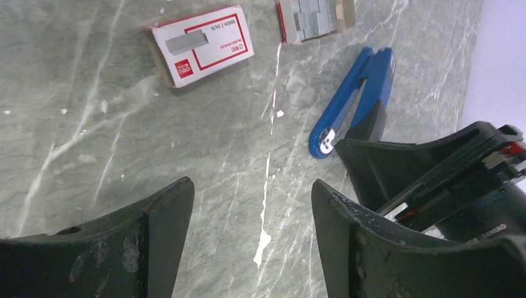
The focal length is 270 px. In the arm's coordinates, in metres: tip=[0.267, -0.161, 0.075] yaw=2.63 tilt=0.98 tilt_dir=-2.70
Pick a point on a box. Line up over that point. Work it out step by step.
Box: at (201, 43)
Spot straight below the gripper: (193, 162)
Gap right in the image ≈ -0.001 m
Gap up in the image ≈ 0.083 m
Image right, in the arm's axes = (cos(yaw), sin(yaw)) = (cos(2.63), sin(2.63)) = (-0.872, 0.490)
Image up, in the arm's axes = (-sin(yaw), cos(yaw)) = (-0.490, -0.872)
Move = gap right × image right + gap up × image up = -0.001 × (-0.872, 0.490) + 0.083 × (-0.490, -0.872) = (-0.040, -0.073) m
Target = tip + move = (0.267, -0.161) + (-0.040, -0.073) = (0.227, -0.234) m
Distance to move = √((-0.040)² + (-0.073)²) = 0.083 m
Lined up already (within 0.02 m)? 0.083 ≥ 0.02, so no
